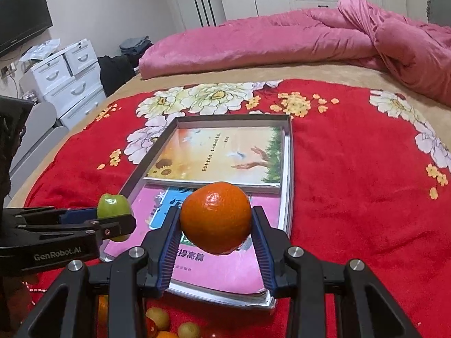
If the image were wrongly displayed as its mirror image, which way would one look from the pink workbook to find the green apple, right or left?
right

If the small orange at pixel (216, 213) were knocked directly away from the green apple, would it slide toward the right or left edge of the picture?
right

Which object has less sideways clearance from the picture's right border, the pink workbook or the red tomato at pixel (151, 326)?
the pink workbook

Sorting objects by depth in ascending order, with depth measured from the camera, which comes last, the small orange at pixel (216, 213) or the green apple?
the green apple

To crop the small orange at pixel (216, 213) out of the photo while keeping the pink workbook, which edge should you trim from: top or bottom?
top

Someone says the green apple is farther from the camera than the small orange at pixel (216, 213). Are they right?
yes

